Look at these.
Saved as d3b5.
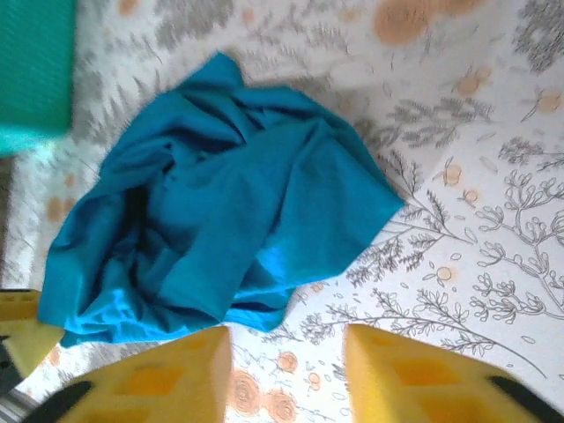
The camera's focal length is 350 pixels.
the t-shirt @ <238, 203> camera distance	9.1 inches.
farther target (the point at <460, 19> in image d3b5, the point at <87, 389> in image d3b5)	The point at <460, 19> in image d3b5.
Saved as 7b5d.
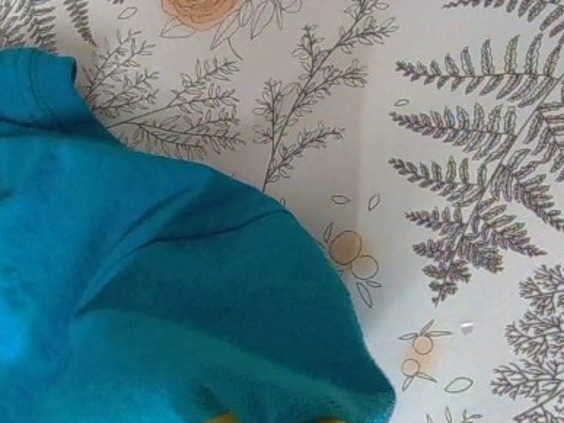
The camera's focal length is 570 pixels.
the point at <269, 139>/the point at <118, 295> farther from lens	The point at <269, 139>.
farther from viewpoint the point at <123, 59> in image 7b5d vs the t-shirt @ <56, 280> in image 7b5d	The point at <123, 59> in image 7b5d.
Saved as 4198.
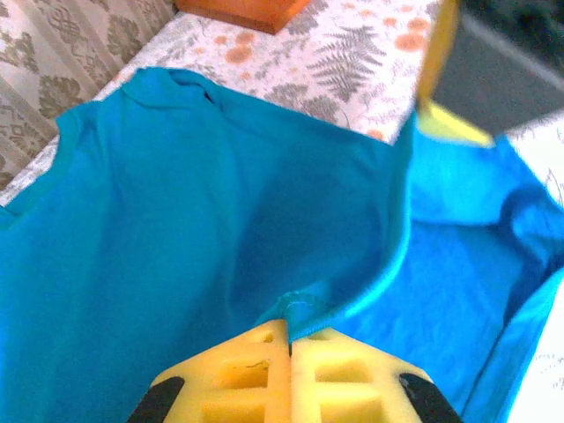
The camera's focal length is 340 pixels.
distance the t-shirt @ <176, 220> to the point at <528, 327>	12.5 inches.
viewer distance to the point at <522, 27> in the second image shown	8.2 inches.
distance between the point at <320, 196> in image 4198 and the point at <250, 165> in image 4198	3.4 inches.
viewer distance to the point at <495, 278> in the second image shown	7.7 inches.
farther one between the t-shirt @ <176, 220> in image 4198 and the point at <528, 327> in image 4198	The t-shirt @ <176, 220> in image 4198.
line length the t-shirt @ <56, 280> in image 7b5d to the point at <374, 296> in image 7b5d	4.5 inches.
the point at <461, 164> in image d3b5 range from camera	9.1 inches.
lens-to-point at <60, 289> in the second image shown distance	8.0 inches.
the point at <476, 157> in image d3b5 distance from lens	8.9 inches.
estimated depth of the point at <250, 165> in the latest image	14.7 inches.
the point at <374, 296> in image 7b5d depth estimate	8.0 inches.
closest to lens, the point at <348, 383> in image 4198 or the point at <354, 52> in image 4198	The point at <348, 383> in image 4198.
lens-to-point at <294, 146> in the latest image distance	14.9 inches.
